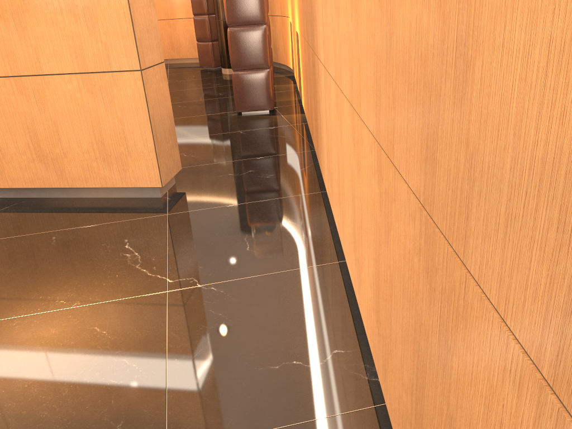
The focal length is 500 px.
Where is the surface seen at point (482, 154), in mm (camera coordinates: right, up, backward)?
(272, 83, -686)

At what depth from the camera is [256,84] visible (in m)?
5.87

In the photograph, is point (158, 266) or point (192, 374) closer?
point (192, 374)

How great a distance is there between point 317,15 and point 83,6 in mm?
1492

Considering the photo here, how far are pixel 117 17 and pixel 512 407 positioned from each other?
323 cm

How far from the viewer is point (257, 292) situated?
2454mm

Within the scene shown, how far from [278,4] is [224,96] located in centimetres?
264

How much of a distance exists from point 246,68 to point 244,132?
100cm

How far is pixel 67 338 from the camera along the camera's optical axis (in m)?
2.22

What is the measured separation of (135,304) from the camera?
2.43m

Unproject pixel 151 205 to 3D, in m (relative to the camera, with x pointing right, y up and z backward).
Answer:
(-0.97, 0.06, -3.58)

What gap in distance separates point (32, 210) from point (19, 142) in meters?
0.51

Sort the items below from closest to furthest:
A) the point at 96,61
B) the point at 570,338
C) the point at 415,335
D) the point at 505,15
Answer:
the point at 570,338 < the point at 505,15 < the point at 415,335 < the point at 96,61

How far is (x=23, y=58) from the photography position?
3368mm

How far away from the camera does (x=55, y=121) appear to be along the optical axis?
3.53 metres

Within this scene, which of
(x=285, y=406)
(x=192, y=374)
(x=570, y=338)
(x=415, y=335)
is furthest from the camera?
(x=192, y=374)

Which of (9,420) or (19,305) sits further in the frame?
(19,305)

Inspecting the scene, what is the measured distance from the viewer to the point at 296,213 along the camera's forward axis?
3282mm

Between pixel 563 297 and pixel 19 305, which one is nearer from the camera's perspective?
pixel 563 297

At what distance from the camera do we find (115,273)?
8.93 feet

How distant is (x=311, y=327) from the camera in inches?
85.6

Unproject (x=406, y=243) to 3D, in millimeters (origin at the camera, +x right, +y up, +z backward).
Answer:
(284, -68, -1164)

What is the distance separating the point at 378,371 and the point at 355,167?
75cm
